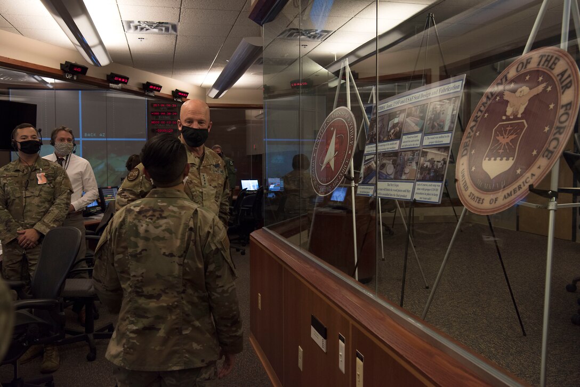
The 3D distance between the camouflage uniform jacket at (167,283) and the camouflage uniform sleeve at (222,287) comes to 0.20 m.
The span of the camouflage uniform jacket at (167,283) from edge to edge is 0.49 m.
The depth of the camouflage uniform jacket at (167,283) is 2.02 m.
